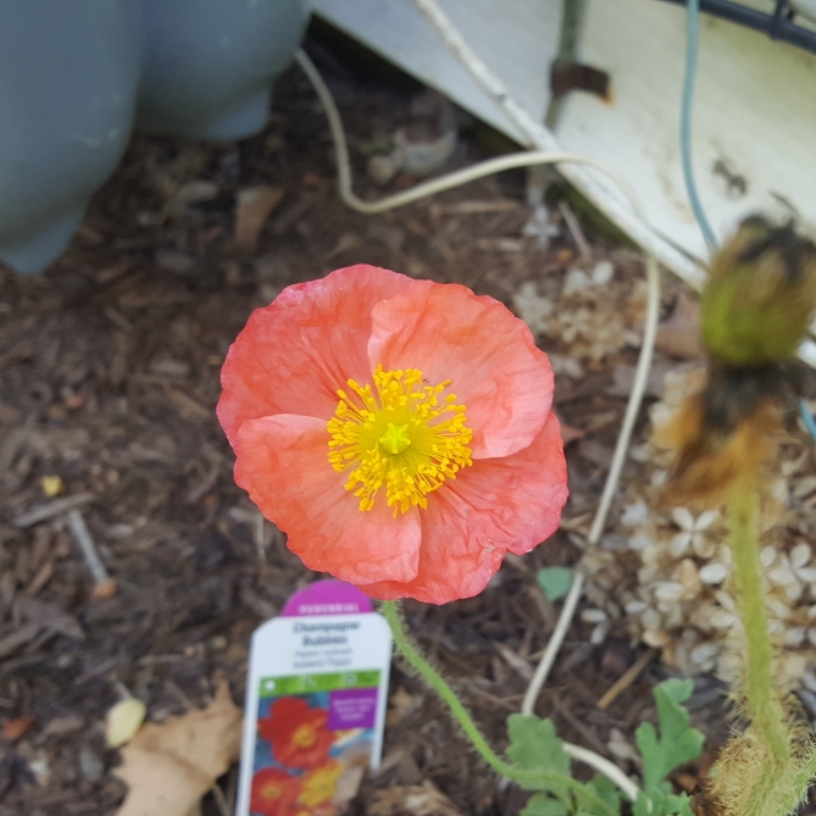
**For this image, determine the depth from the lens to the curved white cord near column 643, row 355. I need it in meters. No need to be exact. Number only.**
0.46

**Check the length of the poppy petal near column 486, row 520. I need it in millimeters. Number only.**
56

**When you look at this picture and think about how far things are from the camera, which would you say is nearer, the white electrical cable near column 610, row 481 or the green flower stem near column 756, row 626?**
green flower stem

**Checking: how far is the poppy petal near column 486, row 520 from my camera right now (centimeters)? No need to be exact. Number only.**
30

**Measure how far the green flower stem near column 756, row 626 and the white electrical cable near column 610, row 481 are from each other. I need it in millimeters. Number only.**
185

